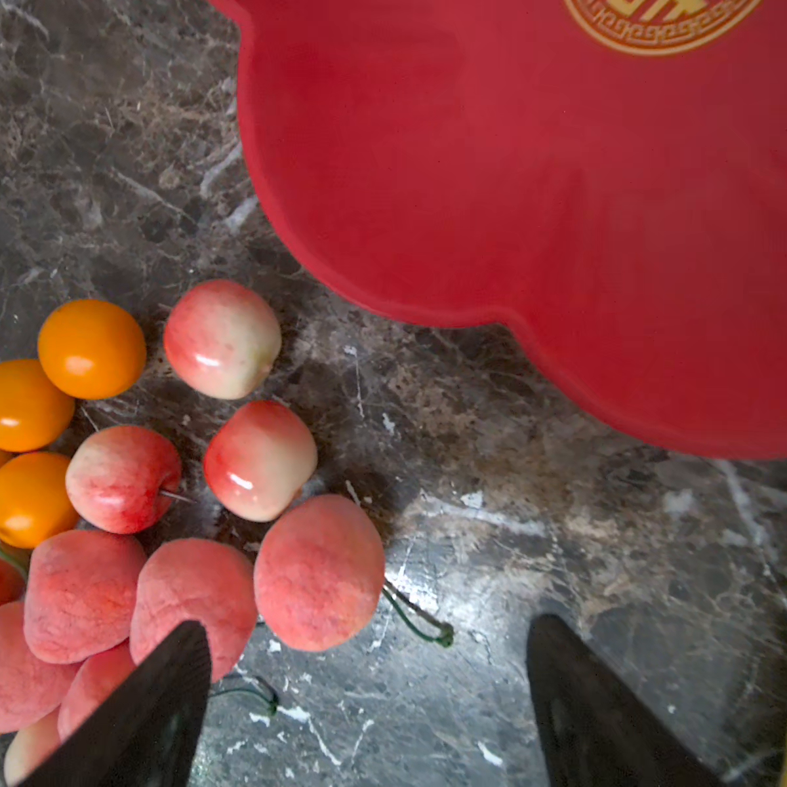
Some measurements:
Would the fruit bowl @ (692, 187) be close enough for the gripper fingertips to reach if they can move at most 10 inches in a straight line? (yes/no) -> yes
Based on the image, should the gripper go left or right to retreat from the pink-red peach @ (197, 575)? -> right
On screen, must the fruit bowl @ (692, 187) move down or up to reach the pink-red peach @ (197, 575)? -> down
fingertips short of the pink-red peach @ (197, 575) after moving the gripper 1 inch forward? (yes/no) -> yes
